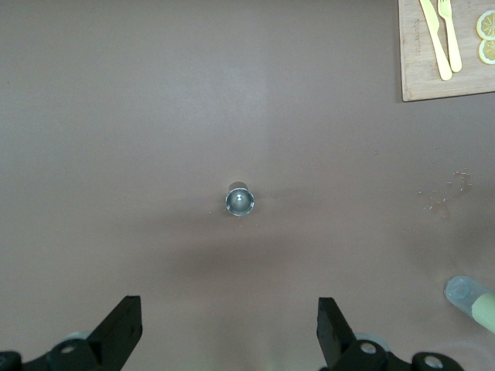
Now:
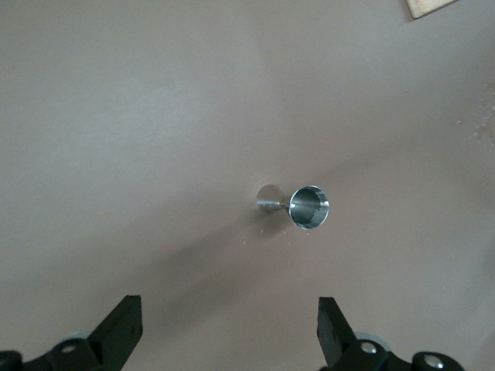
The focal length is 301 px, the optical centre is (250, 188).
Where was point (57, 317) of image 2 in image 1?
[89, 207]
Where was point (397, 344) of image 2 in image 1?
[298, 334]
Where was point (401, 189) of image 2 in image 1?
[344, 225]
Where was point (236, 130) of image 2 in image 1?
[231, 138]
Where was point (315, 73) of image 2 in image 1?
[302, 118]
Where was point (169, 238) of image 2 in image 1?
[165, 190]
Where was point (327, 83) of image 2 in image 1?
[309, 128]
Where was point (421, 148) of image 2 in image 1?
[373, 201]
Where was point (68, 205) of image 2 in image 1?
[116, 148]
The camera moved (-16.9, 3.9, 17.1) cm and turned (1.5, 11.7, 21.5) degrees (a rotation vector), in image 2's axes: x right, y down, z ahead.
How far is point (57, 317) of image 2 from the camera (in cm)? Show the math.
Match in image 1: (89, 207)
Lens distortion: small
Corrected for the turn = (89, 207) rotated by (-1.5, -11.7, -21.5) degrees = (23, 297)
Parallax in x = 23 - 57 = -34 px
Pixels from centre = 23 - 250 = -227 px
Depth = (focal length × move right - pixels from centre × move ahead) / parallax = (301 × (-16.9) - (-227) × 17.1) / (-34) = (-5086.9 - (-3881.7)) / (-34) = -1205.2 / (-34) = 35.4 cm
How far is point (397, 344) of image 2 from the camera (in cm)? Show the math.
Match in image 1: (298, 334)
Lens distortion: small
Corrected for the turn = (298, 334) rotated by (-1.5, -11.7, -21.5) degrees = (288, 323)
Parallax in x = 288 - 397 = -109 px
Pixels from centre = 288 - 250 = 38 px
Depth = (focal length × move right - pixels from centre × move ahead) / parallax = (301 × (-16.9) - 38 × 17.1) / (-109) = (-5086.9 - 649.8) / (-109) = -5736.7 / (-109) = 52.6 cm
